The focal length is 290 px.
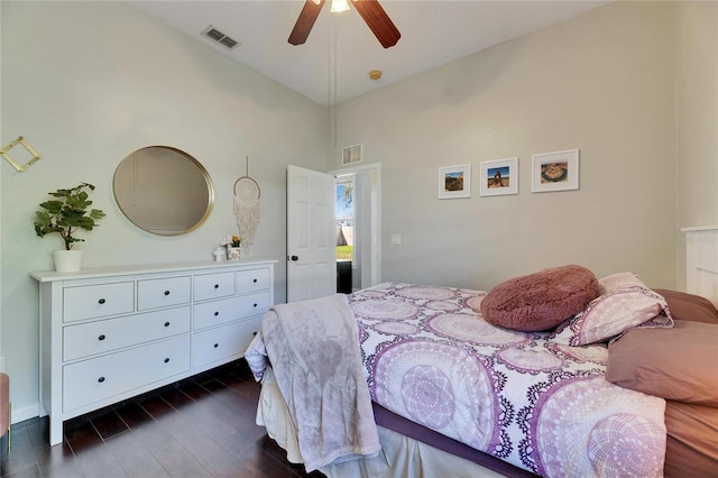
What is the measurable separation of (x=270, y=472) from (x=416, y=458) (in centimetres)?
78

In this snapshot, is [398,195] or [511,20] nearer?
[511,20]

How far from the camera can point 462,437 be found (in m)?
1.06

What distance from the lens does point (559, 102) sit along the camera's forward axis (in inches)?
102

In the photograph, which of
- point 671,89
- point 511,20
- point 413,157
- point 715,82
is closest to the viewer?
point 715,82

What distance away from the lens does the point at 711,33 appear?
1.54 meters

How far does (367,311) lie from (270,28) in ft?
8.63

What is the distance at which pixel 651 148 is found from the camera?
2.24 m

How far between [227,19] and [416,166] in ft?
7.59

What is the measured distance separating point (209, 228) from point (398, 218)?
211 cm

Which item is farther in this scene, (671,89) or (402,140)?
(402,140)

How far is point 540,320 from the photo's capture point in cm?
134

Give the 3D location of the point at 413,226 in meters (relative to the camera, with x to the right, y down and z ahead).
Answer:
(0.66, -0.16, 3.47)

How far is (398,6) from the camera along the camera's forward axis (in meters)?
2.35

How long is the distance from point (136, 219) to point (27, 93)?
0.99 metres

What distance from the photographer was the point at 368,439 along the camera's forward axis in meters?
1.21

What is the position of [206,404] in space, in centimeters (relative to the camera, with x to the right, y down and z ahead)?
(-109, 118, 206)

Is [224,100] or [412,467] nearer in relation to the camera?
[412,467]

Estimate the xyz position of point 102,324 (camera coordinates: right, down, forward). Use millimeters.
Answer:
(-1648, 552, 1854)

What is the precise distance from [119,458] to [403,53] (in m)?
3.84

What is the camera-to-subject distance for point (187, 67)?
2697 millimetres

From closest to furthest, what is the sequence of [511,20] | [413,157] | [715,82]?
[715,82]
[511,20]
[413,157]

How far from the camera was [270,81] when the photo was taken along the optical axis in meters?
3.44
